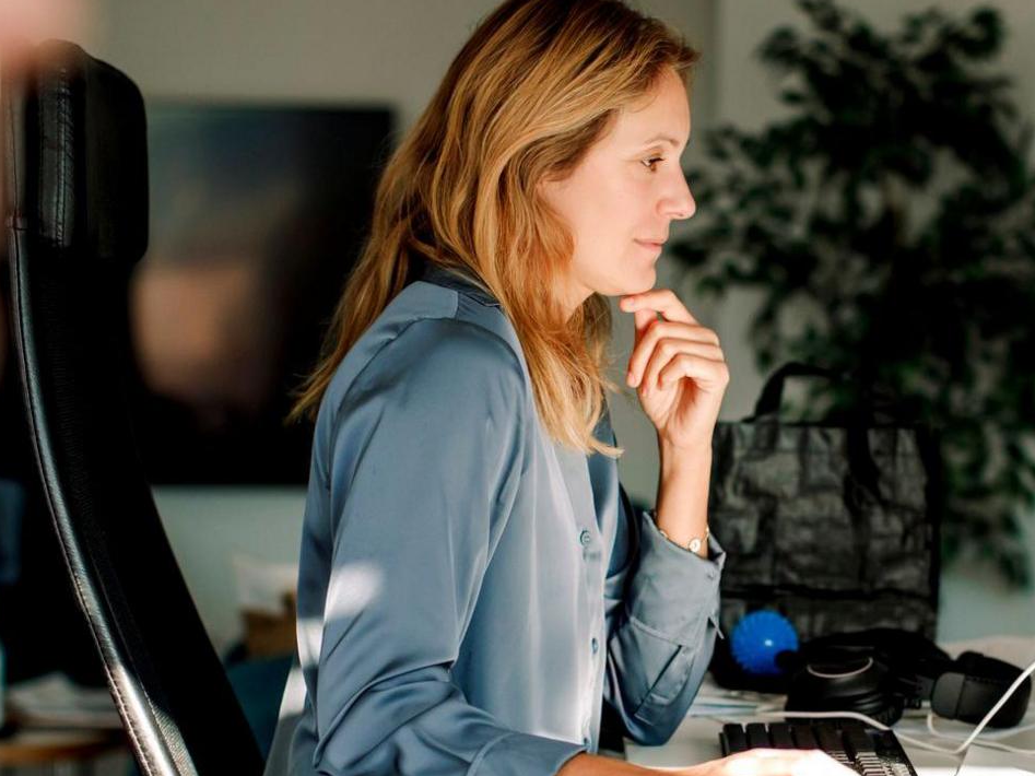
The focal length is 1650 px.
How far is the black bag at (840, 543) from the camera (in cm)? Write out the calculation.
Edge pixels: (779, 367), (777, 685)
Actual span ~ 36.8 cm
Apparent span = sqrt((779 - 777)**2 + (685 - 367)**2) = 318 px
Depth = focal length * actual span / apparent span = 1650 * 36.8 / 318 = 190.9 cm
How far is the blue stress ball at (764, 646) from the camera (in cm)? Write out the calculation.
Edge pixels: (728, 642), (800, 642)
Actual span ~ 7.9 cm
Apparent span = 800 - 728 = 72 px
Depth = focal length * actual span / apparent span = 1650 * 7.9 / 72 = 181.0 cm
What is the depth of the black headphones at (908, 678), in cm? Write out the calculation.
Edge pixels: (788, 663), (1030, 698)
Actual span ~ 23.6 cm
Apparent span = sqrt((1030 - 788)**2 + (698 - 663)**2) = 245 px
Depth = focal length * actual span / apparent span = 1650 * 23.6 / 245 = 158.9 cm
